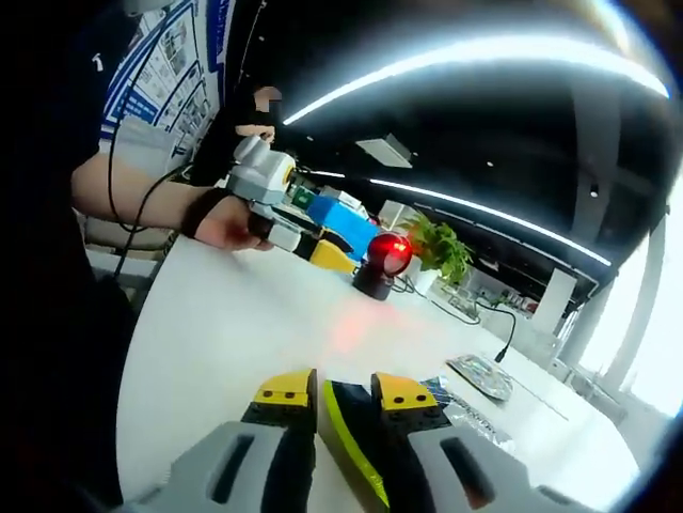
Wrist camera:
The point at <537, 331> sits 31.4 in from the camera.
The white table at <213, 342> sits 4.7 in from the camera.
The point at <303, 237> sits 9.1 in from the camera.
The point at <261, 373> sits 4.7 in from the camera.
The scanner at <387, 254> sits 17.0 in from the camera.
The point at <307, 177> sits 243.7 in from the camera.
